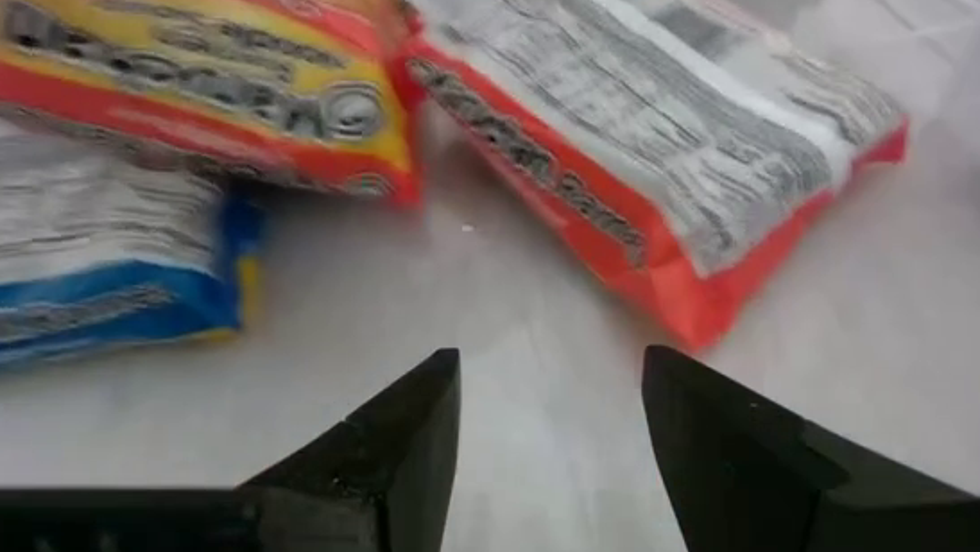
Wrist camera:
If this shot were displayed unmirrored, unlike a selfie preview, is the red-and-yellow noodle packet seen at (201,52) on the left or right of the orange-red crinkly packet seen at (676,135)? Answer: left
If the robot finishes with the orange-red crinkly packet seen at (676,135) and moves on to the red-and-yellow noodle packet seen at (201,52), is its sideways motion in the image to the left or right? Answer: left
